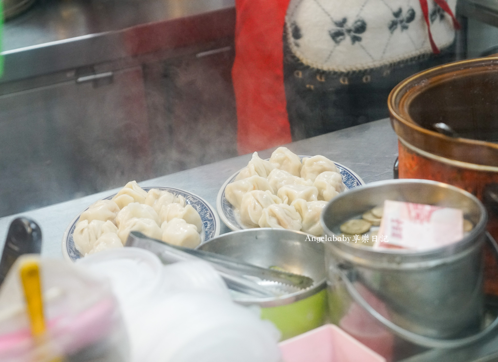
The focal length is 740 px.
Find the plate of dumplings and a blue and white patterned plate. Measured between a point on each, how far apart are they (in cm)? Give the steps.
Plate of dumplings: at (143, 218), depth ≈ 100.5 cm
Blue and white patterned plate: at (191, 200), depth ≈ 108.0 cm
Difference in the image plane ≈ 6.3 cm
Depth difference = 108.0 − 100.5 = 7.5 cm
Total distance = √(difference in the image plane² + depth difference²) = √(6.3² + 7.5²) = 9.8 cm
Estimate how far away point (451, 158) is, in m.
0.780
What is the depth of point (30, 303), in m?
0.624
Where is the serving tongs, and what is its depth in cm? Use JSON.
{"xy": [226, 269], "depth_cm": 80.0}
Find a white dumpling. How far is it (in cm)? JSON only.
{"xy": [244, 188], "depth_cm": 106.2}
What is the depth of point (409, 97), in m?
0.878
